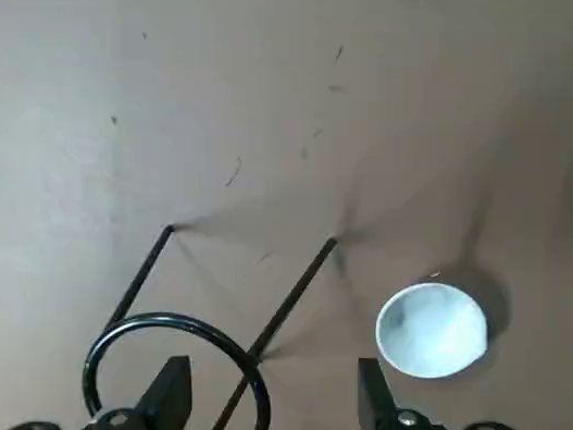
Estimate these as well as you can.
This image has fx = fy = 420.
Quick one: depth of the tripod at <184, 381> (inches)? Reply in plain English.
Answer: Seen from the camera, the tripod at <184, 381> lies at a depth of 5 inches.
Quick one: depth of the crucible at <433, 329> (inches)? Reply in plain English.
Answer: Seen from the camera, the crucible at <433, 329> lies at a depth of 11 inches.
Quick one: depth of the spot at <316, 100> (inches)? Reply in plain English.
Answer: Seen from the camera, the spot at <316, 100> lies at a depth of 10 inches.
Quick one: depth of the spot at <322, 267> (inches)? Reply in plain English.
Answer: Seen from the camera, the spot at <322, 267> lies at a depth of 11 inches.
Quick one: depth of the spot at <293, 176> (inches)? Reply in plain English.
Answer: Seen from the camera, the spot at <293, 176> lies at a depth of 10 inches.
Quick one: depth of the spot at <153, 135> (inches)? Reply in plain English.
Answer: Seen from the camera, the spot at <153, 135> lies at a depth of 11 inches.
